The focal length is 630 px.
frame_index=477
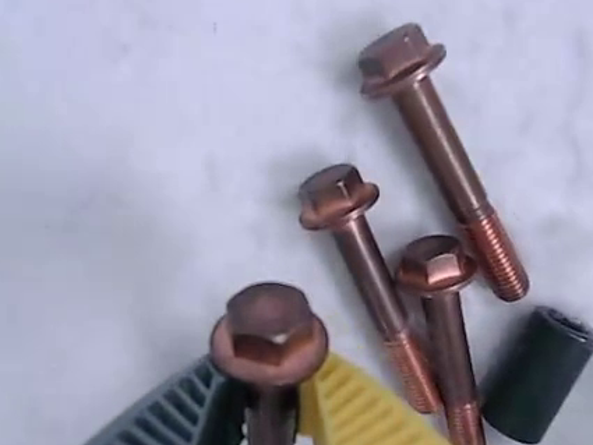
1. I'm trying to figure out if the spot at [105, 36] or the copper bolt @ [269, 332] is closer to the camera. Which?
The copper bolt @ [269, 332].
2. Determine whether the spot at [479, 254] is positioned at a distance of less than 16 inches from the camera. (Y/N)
Y.
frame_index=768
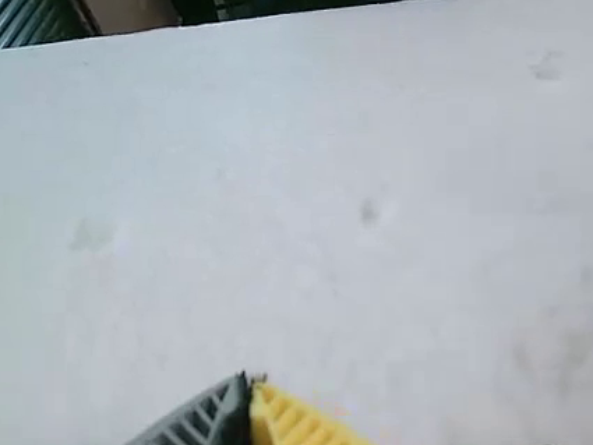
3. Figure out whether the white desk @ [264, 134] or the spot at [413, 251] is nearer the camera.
The spot at [413, 251].
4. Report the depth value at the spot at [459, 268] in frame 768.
Approximately 10.6 inches.
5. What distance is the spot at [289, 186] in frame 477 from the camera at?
Approximately 6.7 inches.
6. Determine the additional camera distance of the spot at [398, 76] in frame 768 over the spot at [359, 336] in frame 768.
Approximately 5.8 inches.
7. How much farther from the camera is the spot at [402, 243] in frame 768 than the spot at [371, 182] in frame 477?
4.6 inches.
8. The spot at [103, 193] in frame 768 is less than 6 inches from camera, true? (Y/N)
N.
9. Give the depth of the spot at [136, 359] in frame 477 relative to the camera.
Approximately 7.1 inches.
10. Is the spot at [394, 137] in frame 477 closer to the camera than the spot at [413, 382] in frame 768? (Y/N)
Y.
